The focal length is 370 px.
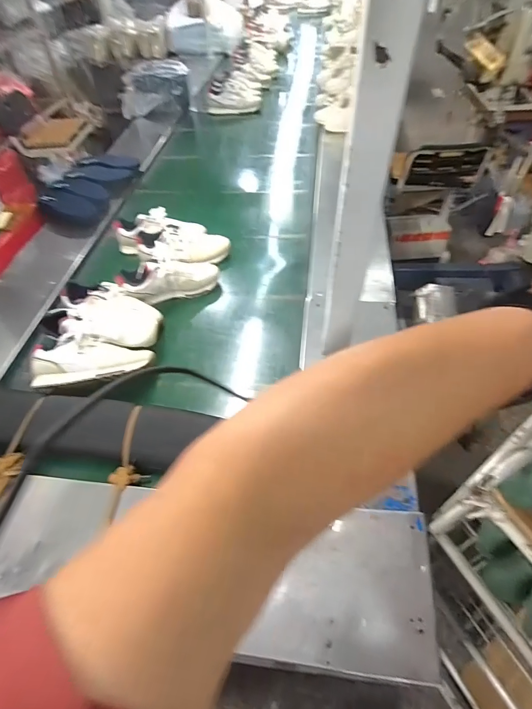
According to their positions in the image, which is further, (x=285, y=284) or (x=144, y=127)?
(x=144, y=127)

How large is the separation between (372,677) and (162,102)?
2255 mm

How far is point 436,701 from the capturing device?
1.041 m

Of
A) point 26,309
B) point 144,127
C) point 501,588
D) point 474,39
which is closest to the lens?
point 501,588

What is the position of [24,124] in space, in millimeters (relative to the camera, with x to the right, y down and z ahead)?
(-1425, -1359, 2214)

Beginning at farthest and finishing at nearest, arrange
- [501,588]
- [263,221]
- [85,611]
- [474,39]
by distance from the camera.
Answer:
1. [263,221]
2. [474,39]
3. [501,588]
4. [85,611]

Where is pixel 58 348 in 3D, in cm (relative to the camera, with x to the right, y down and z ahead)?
(-50.4, -1.4, 91.1)

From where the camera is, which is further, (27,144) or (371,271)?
(27,144)

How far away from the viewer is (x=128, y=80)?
1927mm

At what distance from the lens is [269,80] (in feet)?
7.231

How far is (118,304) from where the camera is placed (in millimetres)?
1018

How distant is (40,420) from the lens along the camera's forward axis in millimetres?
841

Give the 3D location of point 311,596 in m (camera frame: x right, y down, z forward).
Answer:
(0.074, 0.395, 0.612)

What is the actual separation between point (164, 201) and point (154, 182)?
0.097 m

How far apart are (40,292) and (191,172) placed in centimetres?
91.6

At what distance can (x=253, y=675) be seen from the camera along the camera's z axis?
1120 millimetres

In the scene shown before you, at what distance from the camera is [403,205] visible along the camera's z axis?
2.028 metres

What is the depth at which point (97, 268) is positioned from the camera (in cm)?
125.6

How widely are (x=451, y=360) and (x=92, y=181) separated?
1.573 meters

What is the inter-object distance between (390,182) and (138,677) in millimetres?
2071

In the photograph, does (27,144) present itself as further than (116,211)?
Yes

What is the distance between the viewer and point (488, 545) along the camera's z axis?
0.615 metres

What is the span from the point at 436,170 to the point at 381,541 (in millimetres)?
1675
